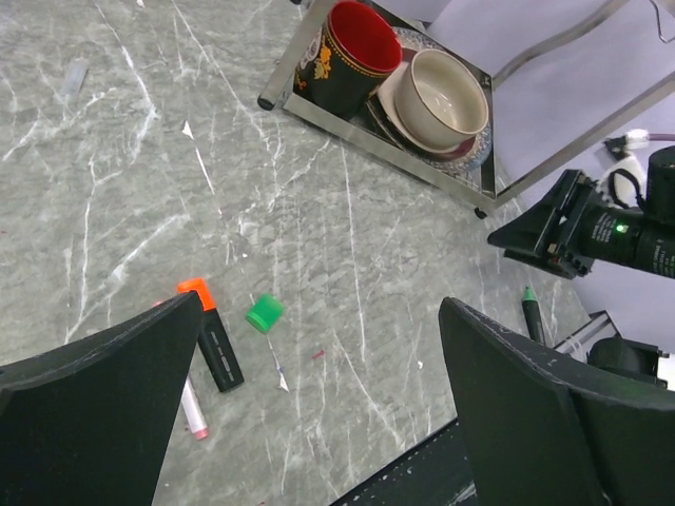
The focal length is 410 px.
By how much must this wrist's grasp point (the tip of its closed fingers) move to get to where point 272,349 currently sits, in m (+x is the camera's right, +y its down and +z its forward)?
(-0.057, 0.076, 0.262)

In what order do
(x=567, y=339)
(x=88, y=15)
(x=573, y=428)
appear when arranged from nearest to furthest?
(x=573, y=428) → (x=88, y=15) → (x=567, y=339)

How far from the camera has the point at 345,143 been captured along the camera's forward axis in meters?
0.593

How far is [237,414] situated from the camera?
0.369 metres

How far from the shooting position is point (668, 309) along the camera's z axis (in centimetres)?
69.0

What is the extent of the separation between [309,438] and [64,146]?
0.363 m

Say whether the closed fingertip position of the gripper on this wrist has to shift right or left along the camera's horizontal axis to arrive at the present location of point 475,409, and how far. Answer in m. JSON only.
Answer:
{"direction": "right", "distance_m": 0.043}

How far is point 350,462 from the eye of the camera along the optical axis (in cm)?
40.3

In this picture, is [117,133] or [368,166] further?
[368,166]

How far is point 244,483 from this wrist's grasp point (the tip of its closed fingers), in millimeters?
276

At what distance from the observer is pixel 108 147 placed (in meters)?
0.411

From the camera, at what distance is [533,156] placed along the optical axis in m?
0.811

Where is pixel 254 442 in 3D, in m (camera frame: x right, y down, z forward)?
(-0.073, 0.166, 0.366)

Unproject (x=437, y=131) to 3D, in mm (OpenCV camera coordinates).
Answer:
(140, -173, 571)

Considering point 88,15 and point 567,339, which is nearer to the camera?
point 88,15

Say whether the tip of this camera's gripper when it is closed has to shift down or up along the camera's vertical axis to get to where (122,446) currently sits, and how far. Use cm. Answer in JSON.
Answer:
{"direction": "down", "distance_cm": 2.7}

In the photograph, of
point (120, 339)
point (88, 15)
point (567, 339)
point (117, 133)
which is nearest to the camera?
point (120, 339)

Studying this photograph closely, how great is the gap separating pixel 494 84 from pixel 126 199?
2.237ft

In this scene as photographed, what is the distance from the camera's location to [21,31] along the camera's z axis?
0.416 metres

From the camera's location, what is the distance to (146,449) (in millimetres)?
109

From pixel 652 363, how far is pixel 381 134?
0.439 m

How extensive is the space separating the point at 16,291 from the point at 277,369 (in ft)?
0.748

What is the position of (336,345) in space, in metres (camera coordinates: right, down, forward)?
(0.001, 0.097, 0.449)

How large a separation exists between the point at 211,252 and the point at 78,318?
13.2 cm

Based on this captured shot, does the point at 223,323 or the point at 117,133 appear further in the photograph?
the point at 117,133

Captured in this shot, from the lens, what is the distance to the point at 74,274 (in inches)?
13.73

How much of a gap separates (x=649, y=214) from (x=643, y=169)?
0.110m
